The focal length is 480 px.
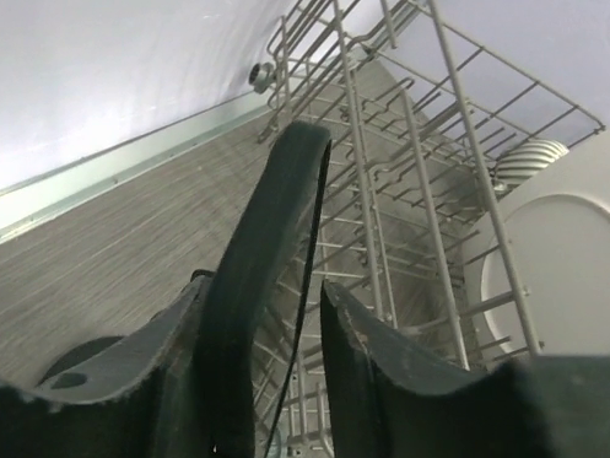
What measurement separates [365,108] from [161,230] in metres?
0.39

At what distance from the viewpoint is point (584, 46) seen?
2.191 feet

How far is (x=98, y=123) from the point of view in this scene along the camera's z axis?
0.40 meters

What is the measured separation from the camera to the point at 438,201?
65.3cm

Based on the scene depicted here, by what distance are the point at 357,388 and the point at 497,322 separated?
0.44 meters

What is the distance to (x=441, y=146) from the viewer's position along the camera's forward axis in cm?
72.5

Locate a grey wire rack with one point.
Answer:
(414, 174)

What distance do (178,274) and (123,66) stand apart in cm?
16.8

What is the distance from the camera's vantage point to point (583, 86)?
69.0cm

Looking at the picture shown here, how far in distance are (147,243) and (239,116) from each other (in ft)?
0.68

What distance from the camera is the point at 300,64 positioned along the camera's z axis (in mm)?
537

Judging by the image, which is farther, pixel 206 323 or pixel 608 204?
pixel 608 204

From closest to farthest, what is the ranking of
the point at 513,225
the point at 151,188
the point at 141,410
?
the point at 141,410 → the point at 151,188 → the point at 513,225

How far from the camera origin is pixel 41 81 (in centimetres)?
29.7

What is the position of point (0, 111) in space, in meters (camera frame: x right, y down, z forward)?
(-0.191, -0.074, 0.290)

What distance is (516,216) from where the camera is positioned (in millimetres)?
473

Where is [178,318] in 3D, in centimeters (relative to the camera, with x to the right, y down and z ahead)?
(-2.7, 1.9, 10.2)

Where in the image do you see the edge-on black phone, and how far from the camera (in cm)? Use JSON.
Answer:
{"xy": [260, 273], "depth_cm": 9.5}

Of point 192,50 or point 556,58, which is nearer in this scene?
point 192,50
